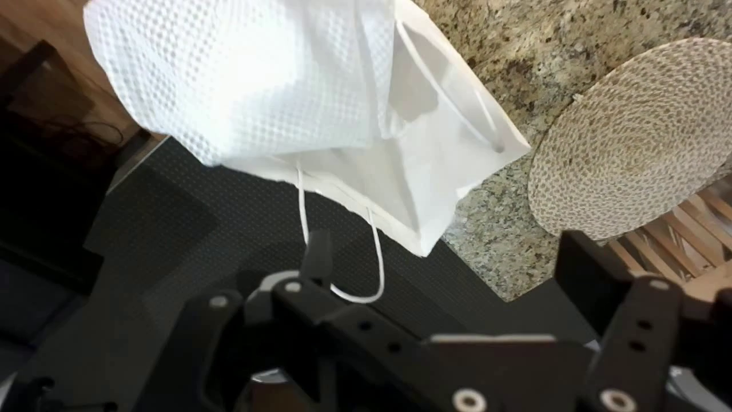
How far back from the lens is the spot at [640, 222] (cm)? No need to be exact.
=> About 78 centimeters.
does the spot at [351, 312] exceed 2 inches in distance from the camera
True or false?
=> True.
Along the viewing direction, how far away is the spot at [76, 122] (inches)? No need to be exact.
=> About 53 inches.
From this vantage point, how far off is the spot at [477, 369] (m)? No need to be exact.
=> About 0.09 meters.
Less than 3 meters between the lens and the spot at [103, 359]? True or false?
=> True.
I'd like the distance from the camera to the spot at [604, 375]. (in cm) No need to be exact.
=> About 8 centimeters.
